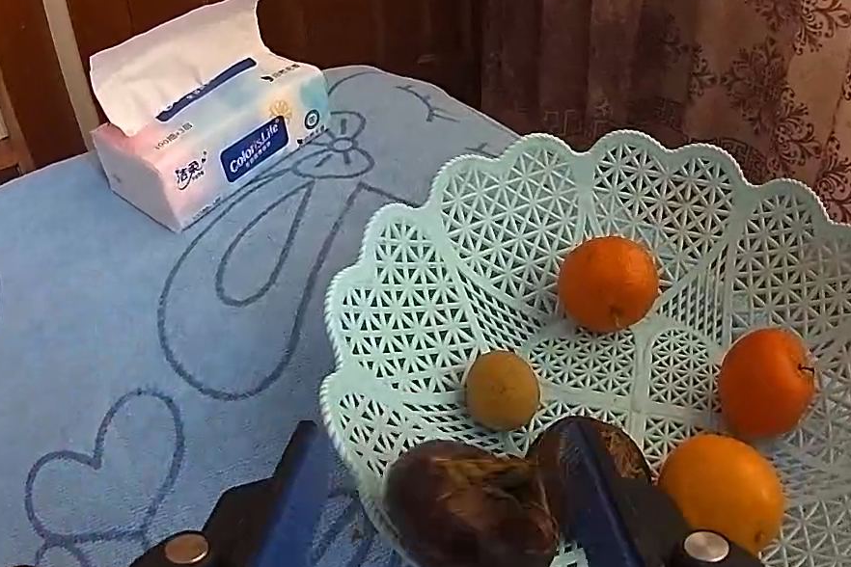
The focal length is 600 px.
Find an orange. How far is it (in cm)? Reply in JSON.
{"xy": [609, 283], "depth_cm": 21.9}
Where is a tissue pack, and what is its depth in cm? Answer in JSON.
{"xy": [250, 108], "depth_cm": 31.3}
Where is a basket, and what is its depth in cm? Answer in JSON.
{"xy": [453, 278], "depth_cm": 23.5}
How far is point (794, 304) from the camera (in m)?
0.220
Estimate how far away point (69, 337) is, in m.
0.245
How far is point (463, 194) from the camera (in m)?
0.241
